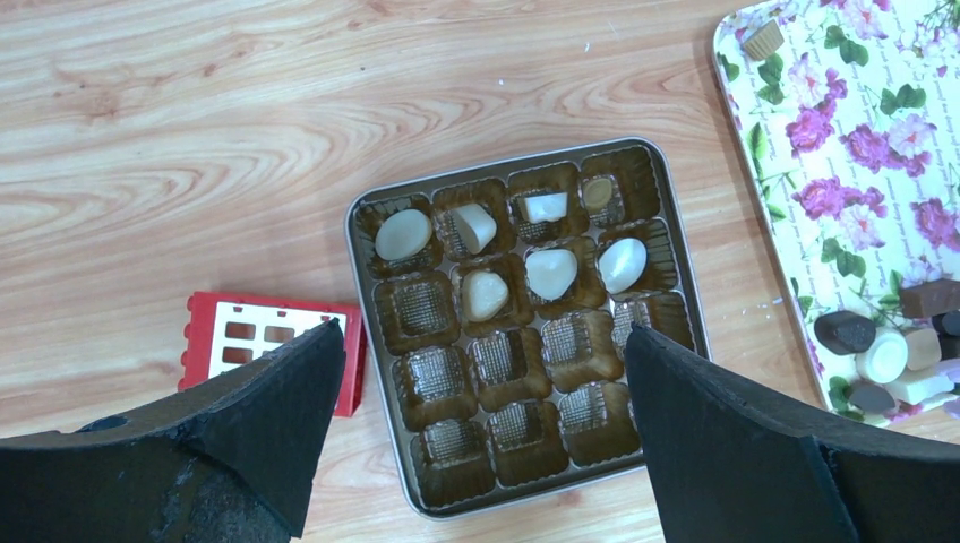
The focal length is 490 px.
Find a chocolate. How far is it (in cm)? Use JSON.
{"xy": [845, 330], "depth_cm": 32.5}
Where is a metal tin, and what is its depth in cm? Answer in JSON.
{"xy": [508, 407], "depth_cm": 28.1}
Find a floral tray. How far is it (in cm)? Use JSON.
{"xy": [845, 106], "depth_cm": 34.1}
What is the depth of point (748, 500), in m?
0.08
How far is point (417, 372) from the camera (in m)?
0.27
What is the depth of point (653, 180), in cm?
28.1
